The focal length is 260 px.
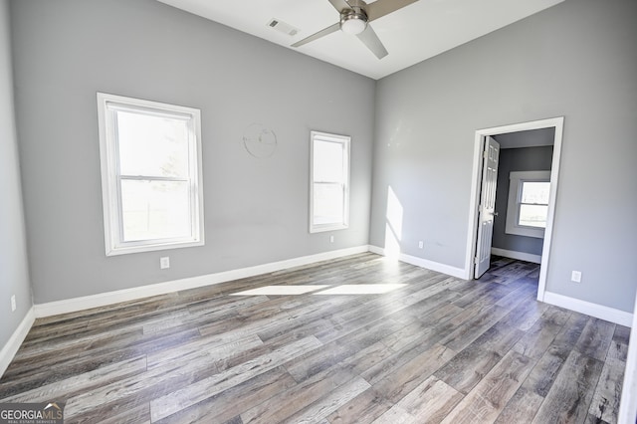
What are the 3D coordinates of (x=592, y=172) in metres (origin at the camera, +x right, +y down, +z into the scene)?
(2.93, -0.42, 2.74)

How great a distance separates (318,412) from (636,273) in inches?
132

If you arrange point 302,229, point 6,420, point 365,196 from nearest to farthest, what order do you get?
1. point 6,420
2. point 302,229
3. point 365,196

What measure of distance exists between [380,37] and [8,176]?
4.21 meters

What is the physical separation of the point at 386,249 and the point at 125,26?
483 centimetres

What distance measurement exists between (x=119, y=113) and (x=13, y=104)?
76 centimetres

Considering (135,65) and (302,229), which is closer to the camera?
(135,65)

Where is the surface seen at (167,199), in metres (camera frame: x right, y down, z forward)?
(-1.84, -0.15, 3.14)

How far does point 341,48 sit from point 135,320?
4.31m

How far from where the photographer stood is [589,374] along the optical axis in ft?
6.26

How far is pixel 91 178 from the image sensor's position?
2641mm

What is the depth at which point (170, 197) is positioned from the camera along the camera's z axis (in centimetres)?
315

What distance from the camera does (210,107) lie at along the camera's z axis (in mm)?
3250

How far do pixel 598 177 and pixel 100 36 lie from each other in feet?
17.6

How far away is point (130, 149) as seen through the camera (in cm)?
286

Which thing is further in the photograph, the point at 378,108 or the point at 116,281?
the point at 378,108

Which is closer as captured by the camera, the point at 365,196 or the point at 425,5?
the point at 425,5

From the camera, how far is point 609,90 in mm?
2615

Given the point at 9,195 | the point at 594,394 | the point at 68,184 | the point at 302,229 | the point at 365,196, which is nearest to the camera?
the point at 594,394

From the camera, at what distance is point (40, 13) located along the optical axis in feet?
7.70

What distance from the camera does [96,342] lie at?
2.18 meters

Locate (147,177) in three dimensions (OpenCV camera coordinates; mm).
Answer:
(-1959, -394, 2943)

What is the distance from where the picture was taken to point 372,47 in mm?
2613
